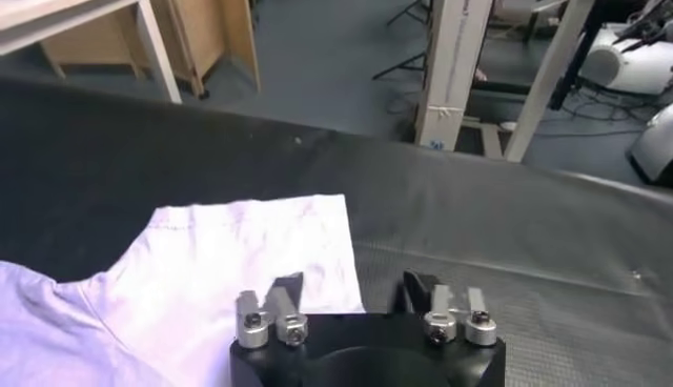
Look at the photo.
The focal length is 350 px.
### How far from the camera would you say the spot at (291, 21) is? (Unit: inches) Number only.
112.5

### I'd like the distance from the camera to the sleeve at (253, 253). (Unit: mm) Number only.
247

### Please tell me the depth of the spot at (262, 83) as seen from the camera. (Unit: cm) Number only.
212.0

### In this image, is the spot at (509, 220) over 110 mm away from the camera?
Yes

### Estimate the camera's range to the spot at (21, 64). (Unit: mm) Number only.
2165

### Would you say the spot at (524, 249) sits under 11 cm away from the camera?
No

